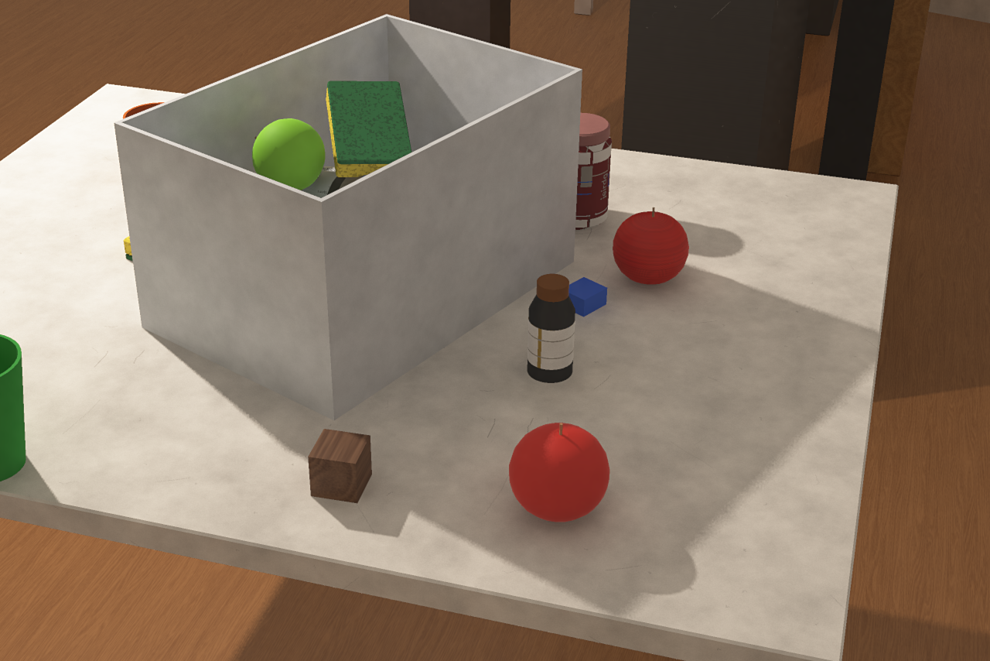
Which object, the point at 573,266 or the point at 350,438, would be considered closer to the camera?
the point at 350,438

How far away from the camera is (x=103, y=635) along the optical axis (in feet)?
7.064

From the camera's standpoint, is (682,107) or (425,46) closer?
(425,46)

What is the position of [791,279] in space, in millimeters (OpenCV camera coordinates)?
(315, -54, 1541)

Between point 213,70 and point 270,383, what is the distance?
2901mm

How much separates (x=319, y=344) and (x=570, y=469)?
0.270 meters

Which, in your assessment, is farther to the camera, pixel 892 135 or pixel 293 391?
pixel 892 135

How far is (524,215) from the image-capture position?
57.41 inches

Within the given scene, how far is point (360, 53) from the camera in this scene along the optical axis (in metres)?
1.567

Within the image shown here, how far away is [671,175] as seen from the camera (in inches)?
69.20

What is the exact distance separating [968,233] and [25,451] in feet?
8.312

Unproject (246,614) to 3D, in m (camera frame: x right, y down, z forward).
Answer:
(-0.376, 0.430, 2.194)

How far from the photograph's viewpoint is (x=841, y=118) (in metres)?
3.433

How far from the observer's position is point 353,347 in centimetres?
129.9

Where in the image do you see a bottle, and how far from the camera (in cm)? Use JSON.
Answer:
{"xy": [551, 330], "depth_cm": 133.7}

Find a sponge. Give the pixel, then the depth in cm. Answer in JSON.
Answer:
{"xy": [366, 125], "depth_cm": 142.3}

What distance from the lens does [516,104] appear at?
138.0 centimetres

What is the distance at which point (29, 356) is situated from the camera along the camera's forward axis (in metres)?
1.398

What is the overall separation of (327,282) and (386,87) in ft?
1.001
